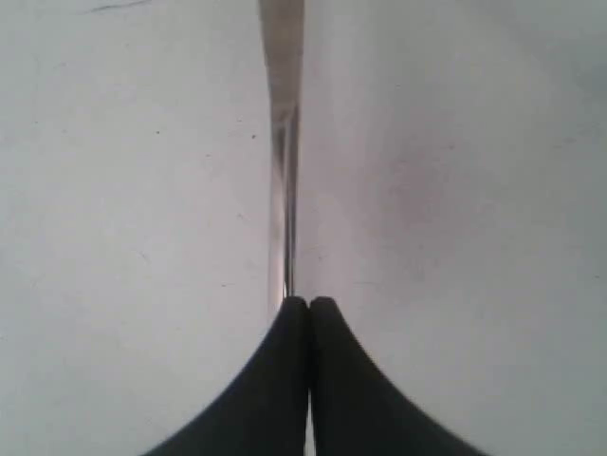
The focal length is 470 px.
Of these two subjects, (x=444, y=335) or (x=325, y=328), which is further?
(x=444, y=335)

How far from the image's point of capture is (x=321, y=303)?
11.2cm

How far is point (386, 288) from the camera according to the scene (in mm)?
198

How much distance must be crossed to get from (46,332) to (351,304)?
0.133 metres

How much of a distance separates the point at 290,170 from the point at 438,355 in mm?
101

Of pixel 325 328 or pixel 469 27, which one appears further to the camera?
pixel 469 27

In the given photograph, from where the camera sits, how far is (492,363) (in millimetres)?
200

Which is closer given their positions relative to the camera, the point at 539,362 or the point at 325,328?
the point at 325,328

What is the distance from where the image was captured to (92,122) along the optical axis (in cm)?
19.3

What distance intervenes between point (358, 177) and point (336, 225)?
22mm

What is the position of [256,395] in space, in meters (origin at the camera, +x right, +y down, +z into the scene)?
(-0.007, 0.030, 0.075)

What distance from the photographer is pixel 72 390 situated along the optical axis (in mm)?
205

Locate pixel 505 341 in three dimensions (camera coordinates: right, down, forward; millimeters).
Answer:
(86, 57, 199)

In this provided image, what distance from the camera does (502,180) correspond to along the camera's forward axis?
0.623 feet

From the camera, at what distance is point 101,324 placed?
7.97 inches

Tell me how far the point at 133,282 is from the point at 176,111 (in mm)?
75

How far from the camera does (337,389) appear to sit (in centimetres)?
7.6

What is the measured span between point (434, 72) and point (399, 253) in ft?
0.242

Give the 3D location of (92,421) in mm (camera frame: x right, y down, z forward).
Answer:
(-91, 93, 206)

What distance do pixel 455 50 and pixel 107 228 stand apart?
0.523ft

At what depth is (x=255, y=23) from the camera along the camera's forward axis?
185mm
